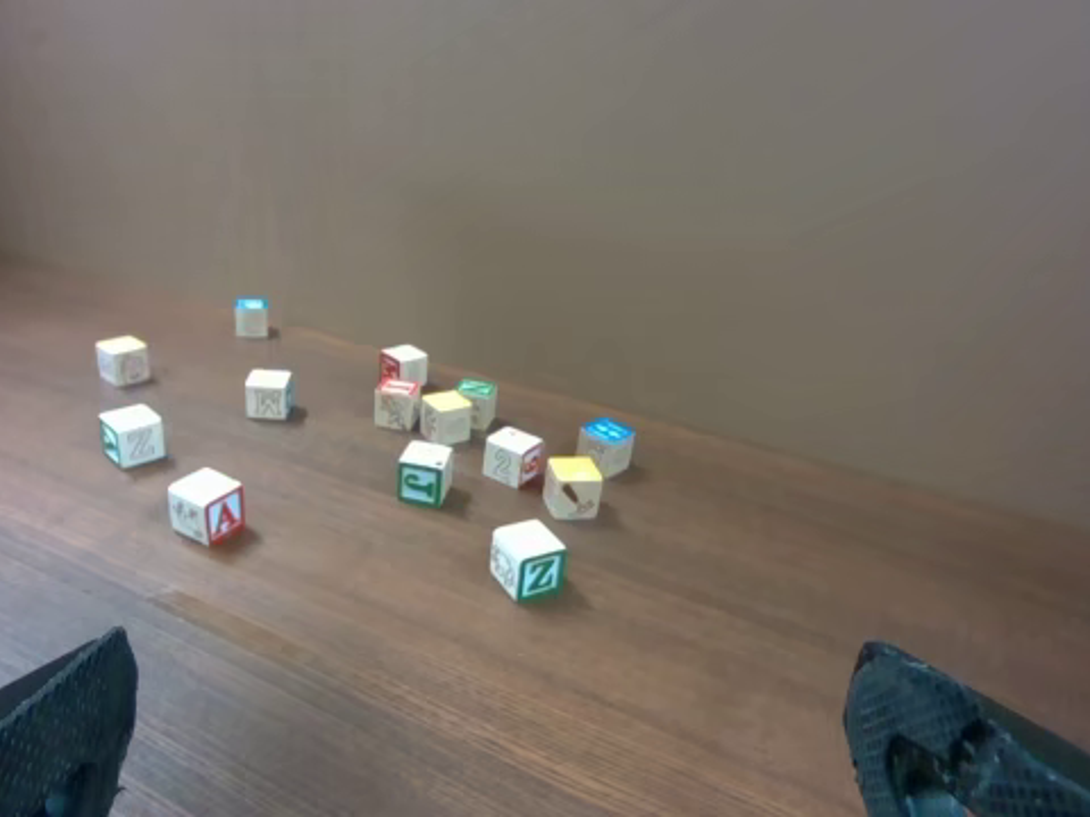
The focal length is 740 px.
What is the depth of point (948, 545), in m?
0.494
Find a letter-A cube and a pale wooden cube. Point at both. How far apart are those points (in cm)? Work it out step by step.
Letter-A cube: pixel (205, 495), depth ≈ 41.3 cm
Pale wooden cube: pixel (132, 441), depth ≈ 48.1 cm
Offset across the image ≈ 7.9 cm
Depth offset = 48.1 − 41.3 = 6.8 cm
Distance = √(offset across the image² + depth offset²) = √(7.9² + 6.8²) = 10.4 cm
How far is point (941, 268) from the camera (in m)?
0.516
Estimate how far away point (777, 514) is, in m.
0.511
